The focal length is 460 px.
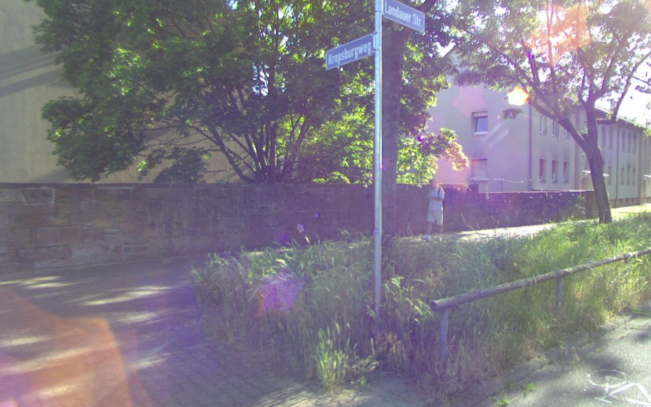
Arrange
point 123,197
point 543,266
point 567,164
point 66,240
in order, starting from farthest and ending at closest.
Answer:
1. point 567,164
2. point 123,197
3. point 66,240
4. point 543,266

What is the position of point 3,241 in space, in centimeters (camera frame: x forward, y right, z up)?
(746, -509, -58)

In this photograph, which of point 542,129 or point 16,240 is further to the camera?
point 542,129

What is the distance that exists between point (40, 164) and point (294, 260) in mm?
12289

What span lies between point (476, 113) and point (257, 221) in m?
21.3

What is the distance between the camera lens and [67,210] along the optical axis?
8010 mm

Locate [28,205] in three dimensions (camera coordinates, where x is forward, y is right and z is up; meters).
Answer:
(7.66, -4.83, -0.03)

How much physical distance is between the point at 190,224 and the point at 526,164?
848 inches

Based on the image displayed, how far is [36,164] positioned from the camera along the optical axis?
14.5m

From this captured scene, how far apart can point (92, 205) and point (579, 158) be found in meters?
31.0

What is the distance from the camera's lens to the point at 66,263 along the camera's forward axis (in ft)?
26.4

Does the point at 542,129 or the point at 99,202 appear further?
the point at 542,129

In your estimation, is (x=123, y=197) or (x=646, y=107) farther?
(x=646, y=107)

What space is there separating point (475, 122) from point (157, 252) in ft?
76.7

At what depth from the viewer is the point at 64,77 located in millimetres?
13664

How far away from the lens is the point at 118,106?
9.31 m

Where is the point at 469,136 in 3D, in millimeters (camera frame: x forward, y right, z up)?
(28070, 8785, 3960)

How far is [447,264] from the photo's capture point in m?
6.40

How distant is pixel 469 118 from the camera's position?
1103 inches

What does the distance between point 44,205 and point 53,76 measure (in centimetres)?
890

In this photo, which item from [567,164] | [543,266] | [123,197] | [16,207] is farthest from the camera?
[567,164]

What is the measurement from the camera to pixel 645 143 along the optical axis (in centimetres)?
4310

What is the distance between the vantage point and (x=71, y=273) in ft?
24.7
